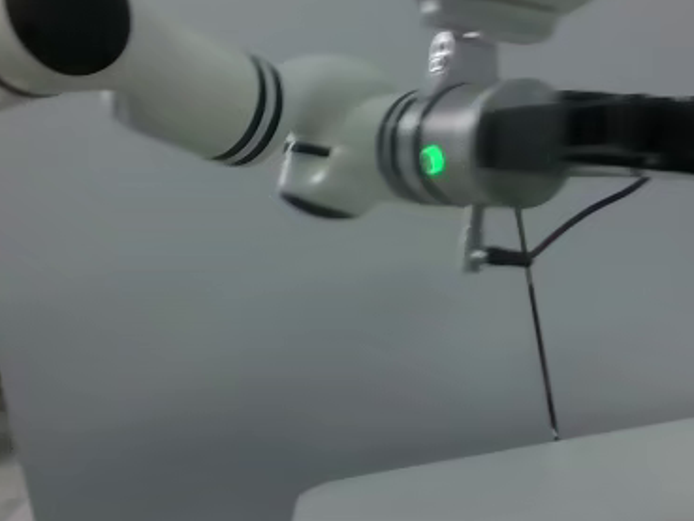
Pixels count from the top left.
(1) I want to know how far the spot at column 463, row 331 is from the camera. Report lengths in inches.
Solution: Its depth is about 32.8 inches.
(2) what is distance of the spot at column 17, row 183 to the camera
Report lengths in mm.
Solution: Looks like 831 millimetres.
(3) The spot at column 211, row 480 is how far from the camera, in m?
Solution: Roughly 0.860 metres from the viewpoint.
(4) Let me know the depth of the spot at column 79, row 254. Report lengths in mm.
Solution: About 837 millimetres.
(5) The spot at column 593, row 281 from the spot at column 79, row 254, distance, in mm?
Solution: Approximately 374 millimetres.
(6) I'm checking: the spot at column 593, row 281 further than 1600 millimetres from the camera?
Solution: No
